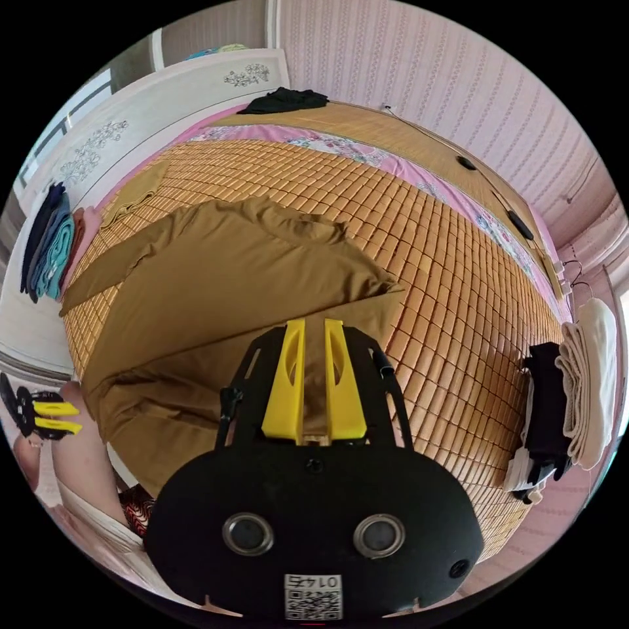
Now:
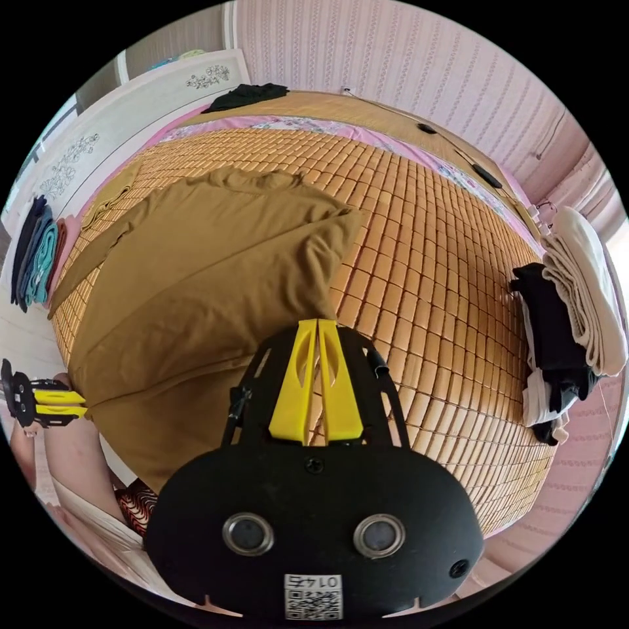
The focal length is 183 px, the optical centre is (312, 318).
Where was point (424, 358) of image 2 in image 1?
[429, 440]
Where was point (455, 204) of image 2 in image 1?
[490, 268]
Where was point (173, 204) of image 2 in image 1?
[200, 233]
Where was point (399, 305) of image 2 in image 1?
[418, 393]
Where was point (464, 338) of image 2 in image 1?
[468, 421]
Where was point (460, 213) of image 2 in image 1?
[493, 280]
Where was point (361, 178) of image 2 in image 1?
[403, 235]
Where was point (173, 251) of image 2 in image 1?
[199, 298]
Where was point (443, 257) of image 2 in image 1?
[470, 338]
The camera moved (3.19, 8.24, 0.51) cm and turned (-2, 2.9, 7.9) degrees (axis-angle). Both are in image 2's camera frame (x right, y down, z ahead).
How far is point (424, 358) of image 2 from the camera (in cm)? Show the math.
Match in image 1: (429, 440)
Lens distortion: too large to triangulate
Depth ≈ 18.1 cm
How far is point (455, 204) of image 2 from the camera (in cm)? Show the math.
Match in image 1: (490, 268)
Lens distortion: too large to triangulate
Depth ≈ 27.5 cm
